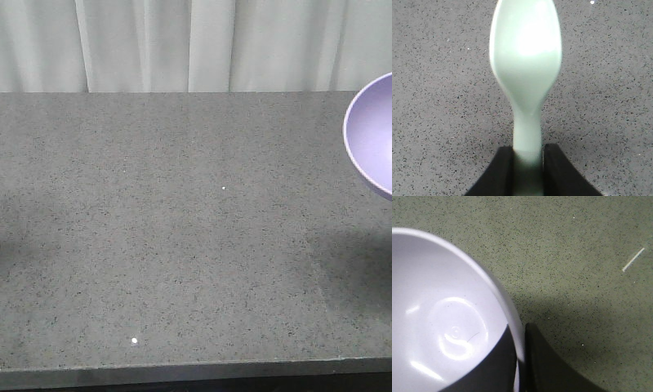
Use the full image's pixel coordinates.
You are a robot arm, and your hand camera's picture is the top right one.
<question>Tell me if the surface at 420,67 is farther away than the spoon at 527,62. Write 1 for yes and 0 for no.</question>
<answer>1</answer>
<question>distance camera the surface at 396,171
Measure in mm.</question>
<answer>Roughly 340 mm</answer>
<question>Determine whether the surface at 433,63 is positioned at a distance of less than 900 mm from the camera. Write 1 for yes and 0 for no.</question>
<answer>1</answer>
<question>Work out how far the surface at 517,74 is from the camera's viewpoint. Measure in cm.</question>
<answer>Roughly 12.9 cm</answer>
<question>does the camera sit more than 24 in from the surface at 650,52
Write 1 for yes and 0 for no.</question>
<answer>0</answer>
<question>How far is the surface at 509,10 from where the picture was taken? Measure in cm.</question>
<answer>Roughly 16.4 cm</answer>
